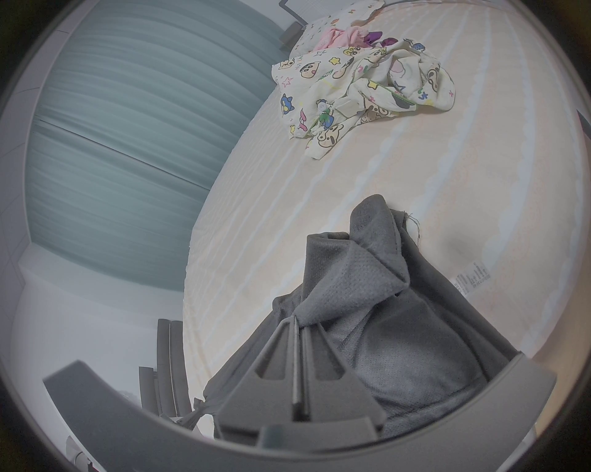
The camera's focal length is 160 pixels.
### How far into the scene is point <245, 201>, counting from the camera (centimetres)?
about 44.1 cm

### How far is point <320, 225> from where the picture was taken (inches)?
about 8.2 in

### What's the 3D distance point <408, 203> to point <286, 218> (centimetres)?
about 18.5 cm

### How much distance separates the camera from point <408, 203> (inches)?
about 5.3 in

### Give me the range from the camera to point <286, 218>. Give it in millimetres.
about 270 mm

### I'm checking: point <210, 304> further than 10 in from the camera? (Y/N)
Y

